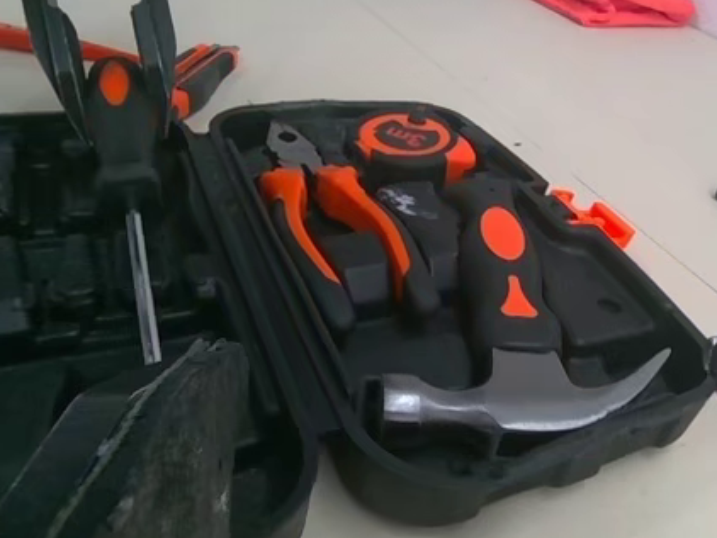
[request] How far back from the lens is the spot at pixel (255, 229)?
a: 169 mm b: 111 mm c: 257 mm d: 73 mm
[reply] c: 257 mm
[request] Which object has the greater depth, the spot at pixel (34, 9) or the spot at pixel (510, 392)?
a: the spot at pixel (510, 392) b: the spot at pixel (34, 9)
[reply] b: the spot at pixel (34, 9)
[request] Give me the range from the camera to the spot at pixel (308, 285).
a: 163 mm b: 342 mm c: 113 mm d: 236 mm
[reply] d: 236 mm
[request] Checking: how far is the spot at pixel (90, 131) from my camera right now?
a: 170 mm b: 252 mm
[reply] b: 252 mm
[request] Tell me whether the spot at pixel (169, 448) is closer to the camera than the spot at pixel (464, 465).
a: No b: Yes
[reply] b: Yes
